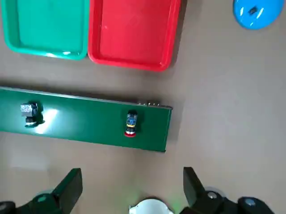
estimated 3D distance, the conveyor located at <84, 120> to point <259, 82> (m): 0.598
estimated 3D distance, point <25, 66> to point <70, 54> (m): 0.181
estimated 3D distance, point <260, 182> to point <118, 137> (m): 0.596
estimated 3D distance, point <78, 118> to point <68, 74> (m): 0.162
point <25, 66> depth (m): 0.592
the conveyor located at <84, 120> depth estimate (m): 0.565
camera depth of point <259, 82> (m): 0.581
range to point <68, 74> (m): 0.594
